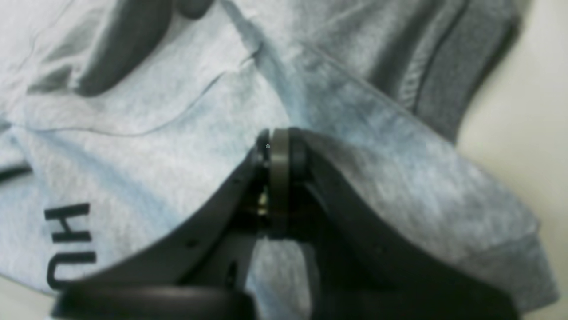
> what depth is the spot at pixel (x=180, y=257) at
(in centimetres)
5.4
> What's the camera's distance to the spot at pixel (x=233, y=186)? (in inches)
3.2
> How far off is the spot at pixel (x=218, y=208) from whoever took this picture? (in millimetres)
72
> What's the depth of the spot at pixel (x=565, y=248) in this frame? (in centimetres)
9.0
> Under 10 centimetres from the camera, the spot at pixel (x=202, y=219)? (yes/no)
yes
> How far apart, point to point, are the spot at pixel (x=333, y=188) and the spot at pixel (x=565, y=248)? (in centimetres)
9.4
